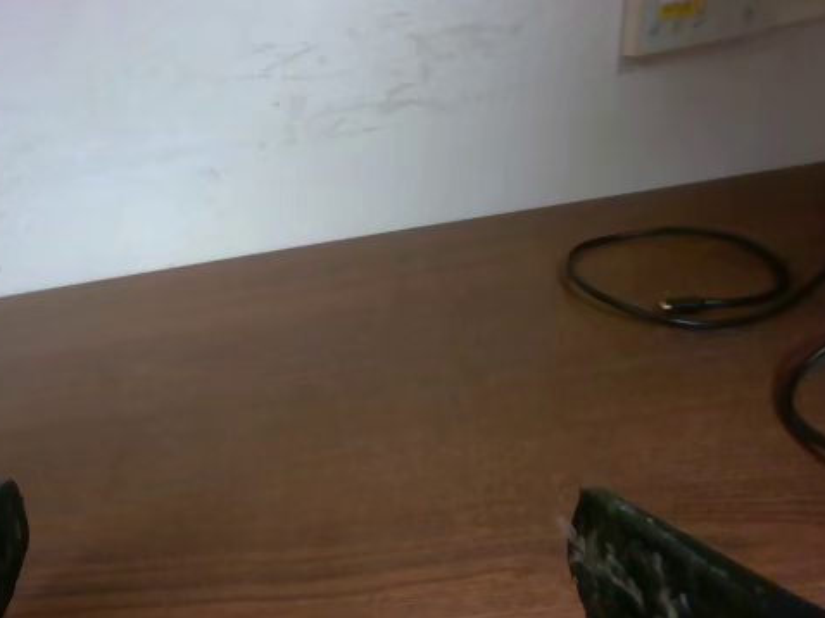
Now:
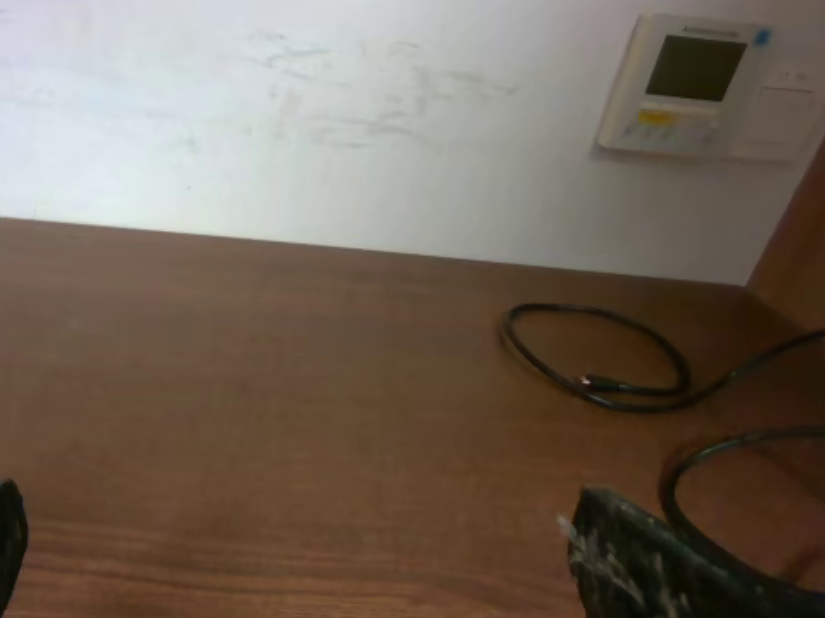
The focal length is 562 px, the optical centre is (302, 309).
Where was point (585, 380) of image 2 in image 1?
[666, 305]
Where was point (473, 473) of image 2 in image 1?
[561, 429]
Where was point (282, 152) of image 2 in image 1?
[300, 156]
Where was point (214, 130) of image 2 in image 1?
[230, 153]
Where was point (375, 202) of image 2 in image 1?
[404, 180]
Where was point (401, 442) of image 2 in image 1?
[479, 413]
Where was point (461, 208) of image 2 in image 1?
[494, 161]
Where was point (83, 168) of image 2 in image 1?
[120, 222]
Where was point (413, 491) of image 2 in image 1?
[500, 460]
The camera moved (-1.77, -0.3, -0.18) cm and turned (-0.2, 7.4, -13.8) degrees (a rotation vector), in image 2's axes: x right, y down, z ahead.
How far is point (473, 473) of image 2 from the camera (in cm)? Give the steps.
Match in image 1: (561, 429)
Lens distortion: small
Corrected for the turn = (561, 429) rotated by (0.2, -7.4, 13.8) degrees = (445, 469)
Shift in x = 445 - 473 = -28 px
Pixels from centre = 445 - 302 = 143 px
Depth = (focal length × move right - pixels from centre × move ahead) / shift = (562 × (-1.77) - 143 × (-0.18)) / (-28) = (-994.74 - (-25.74)) / (-28) = -969 / (-28) = 34.6 cm
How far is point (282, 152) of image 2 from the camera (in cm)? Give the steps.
Match in image 1: (300, 156)
Lens distortion: small
Corrected for the turn = (300, 156) rotated by (0.2, -7.4, 13.8) degrees = (265, 148)
Shift in x = 265 - 282 = -17 px
Pixels from centre = 265 - 302 = -37 px
Depth = (focal length × move right - pixels from centre × move ahead) / shift = (562 × (-1.77) - (-37) × (-0.18)) / (-17) = (-994.74 - 6.66) / (-17) = -1001.4 / (-17) = 58.9 cm
